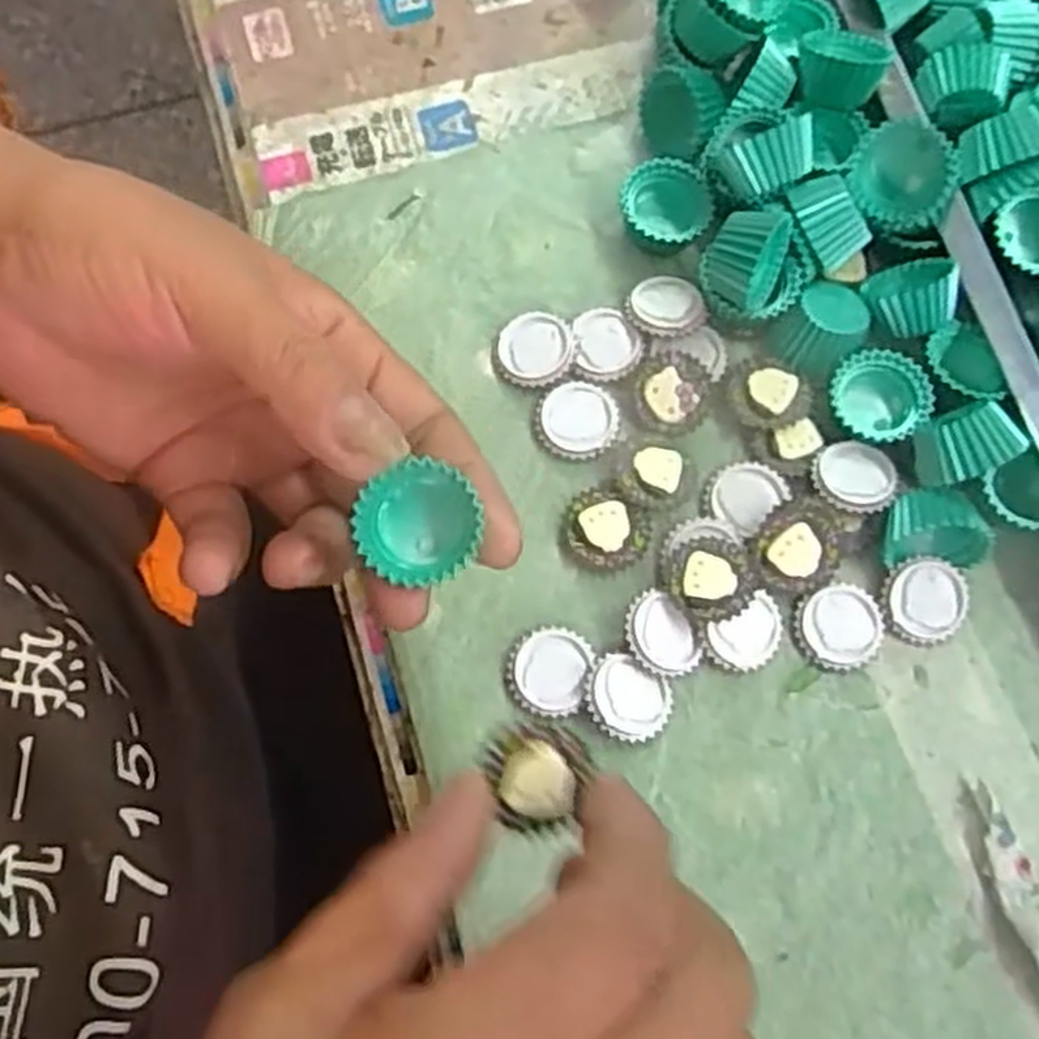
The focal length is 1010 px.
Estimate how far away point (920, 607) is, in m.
0.321
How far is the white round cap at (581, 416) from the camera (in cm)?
34.0
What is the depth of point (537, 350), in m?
0.345
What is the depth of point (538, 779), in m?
0.238
